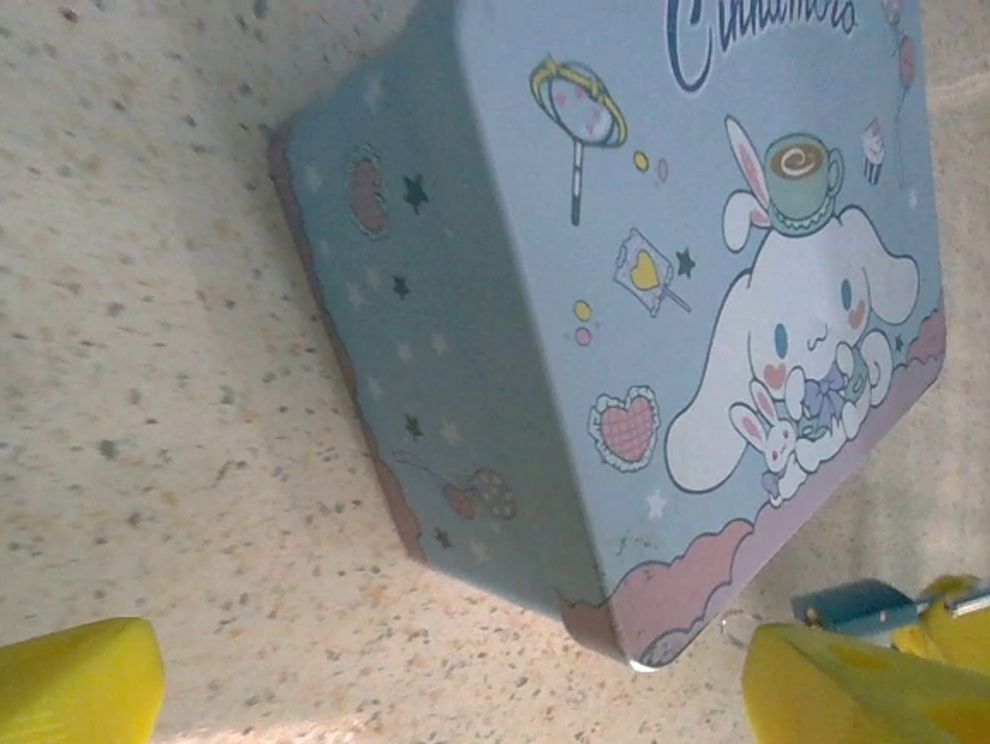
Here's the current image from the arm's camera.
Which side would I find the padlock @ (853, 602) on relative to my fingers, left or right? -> right
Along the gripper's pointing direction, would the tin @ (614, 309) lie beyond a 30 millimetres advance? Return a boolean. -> true
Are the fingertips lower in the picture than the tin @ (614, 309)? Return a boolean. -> true
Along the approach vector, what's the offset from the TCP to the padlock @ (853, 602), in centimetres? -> 8.7 centimetres
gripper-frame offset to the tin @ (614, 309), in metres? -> 0.028 metres right, 0.036 metres up, 0.044 metres forward
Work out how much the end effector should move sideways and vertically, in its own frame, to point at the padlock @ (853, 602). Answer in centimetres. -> 12.2 centimetres right, 7.0 centimetres down
